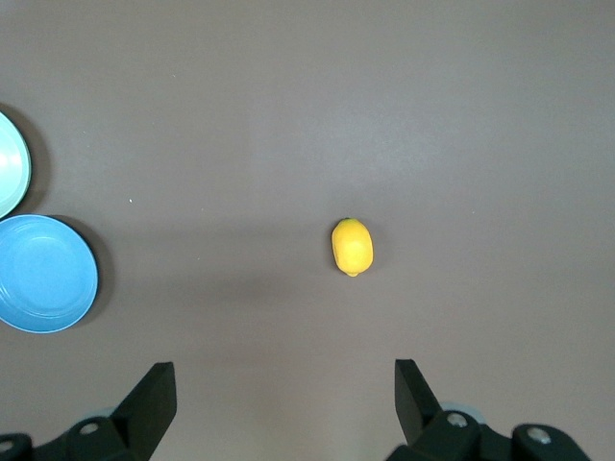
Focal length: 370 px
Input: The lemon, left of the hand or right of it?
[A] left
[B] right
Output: [B]
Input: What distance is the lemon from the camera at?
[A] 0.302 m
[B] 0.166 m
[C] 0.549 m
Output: [C]
